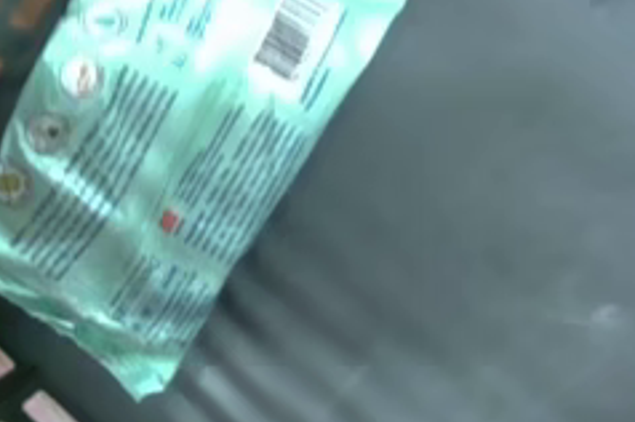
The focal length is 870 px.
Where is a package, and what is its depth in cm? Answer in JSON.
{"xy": [225, 20], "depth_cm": 22.8}
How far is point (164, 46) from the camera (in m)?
0.230
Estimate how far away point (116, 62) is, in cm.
23.2
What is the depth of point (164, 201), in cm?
23.3
